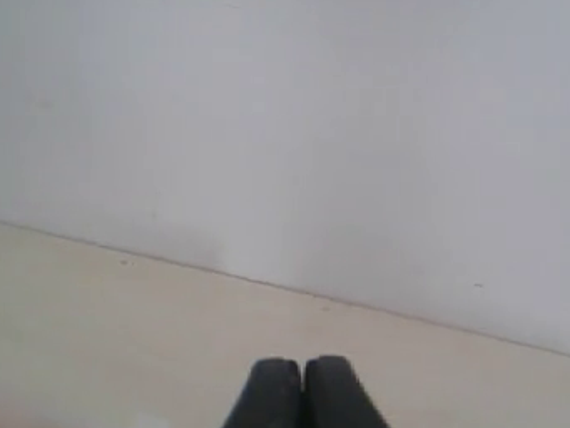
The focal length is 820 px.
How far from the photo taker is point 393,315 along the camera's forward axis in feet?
1.987

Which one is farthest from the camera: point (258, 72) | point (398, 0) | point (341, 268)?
point (341, 268)

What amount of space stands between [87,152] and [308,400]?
1.804ft

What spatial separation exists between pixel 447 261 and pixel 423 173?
0.071 meters

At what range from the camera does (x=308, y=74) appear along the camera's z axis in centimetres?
52.4

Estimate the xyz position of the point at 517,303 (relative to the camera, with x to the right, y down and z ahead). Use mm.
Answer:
(159, 61, 567)

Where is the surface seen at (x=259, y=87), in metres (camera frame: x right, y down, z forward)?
(-0.017, -0.083, 0.541)

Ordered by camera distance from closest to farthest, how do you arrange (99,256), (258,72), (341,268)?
(258,72) < (341,268) < (99,256)

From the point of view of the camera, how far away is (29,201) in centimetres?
67.6

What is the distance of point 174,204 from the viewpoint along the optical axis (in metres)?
0.624

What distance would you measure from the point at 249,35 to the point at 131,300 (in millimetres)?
222

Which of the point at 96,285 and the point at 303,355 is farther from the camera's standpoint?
the point at 96,285

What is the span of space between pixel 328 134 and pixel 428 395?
183mm

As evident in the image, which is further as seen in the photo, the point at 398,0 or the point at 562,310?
the point at 562,310

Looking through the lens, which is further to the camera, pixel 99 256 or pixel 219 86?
pixel 99 256

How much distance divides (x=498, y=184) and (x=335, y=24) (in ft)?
0.475

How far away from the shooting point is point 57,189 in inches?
25.90

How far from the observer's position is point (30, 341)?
1.915 ft

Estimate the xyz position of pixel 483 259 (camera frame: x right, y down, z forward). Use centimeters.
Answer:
(13.4, 3.1, 55.6)

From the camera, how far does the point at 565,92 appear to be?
474 millimetres

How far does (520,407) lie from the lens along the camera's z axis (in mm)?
537

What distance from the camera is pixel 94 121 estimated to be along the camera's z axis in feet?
1.987

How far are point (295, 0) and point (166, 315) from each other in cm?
24.9
